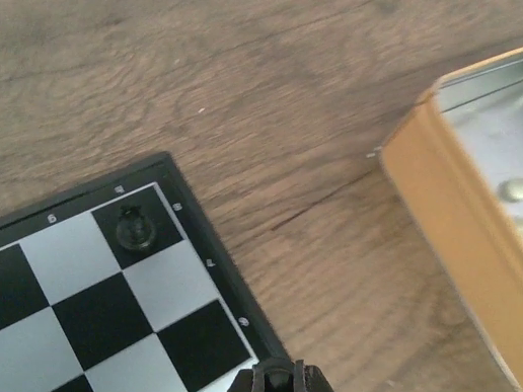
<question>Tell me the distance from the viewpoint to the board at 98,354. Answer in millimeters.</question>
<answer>165 mm.</answer>
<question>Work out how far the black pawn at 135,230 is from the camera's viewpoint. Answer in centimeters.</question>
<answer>16.3 cm.</answer>
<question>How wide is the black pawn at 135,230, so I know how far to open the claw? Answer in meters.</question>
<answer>0.016 m.</answer>
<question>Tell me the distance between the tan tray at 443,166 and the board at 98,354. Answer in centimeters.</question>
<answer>18.5 cm.</answer>
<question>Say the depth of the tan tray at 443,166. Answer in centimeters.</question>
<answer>20.2 cm.</answer>
